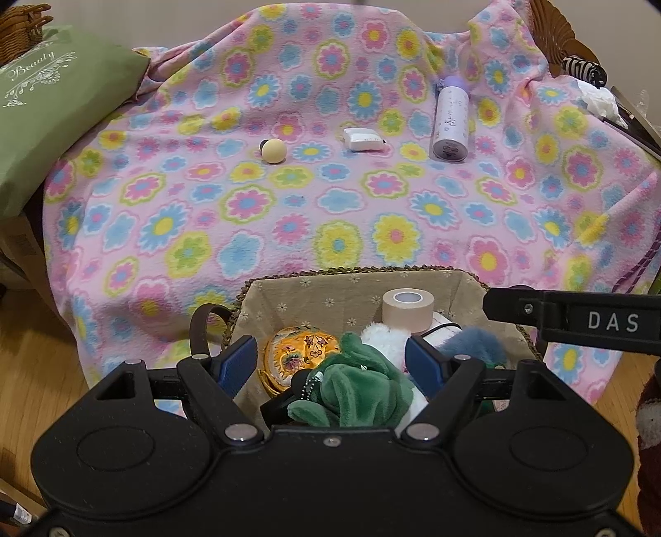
> Estimate how far from the lens the point at <445, 430> is. Use cm. No need to be exact. Answer in JSON.
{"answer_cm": 6}
> how far away is the point at <259, 177> from the camera in this shot
Use cm. No need to be exact. Answer in JSON.
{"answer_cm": 41}
> Is there an orange embroidered pouch in this image? Answer in JSON.
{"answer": true}
